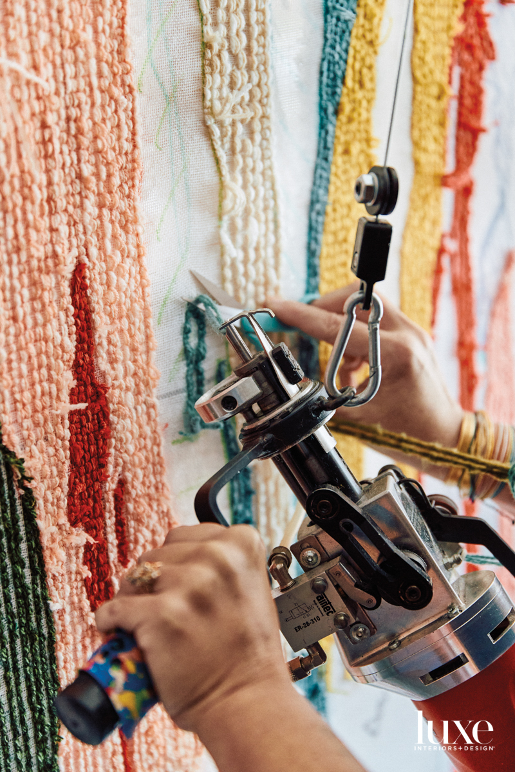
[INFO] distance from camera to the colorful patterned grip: 41.4 cm
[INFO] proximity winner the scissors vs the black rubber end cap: the black rubber end cap
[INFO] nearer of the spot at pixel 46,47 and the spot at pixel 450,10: the spot at pixel 46,47
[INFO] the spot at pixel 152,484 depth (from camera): 60.5 cm
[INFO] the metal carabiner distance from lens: 48.4 cm
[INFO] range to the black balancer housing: 46.6 cm
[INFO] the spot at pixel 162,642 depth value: 42.8 cm
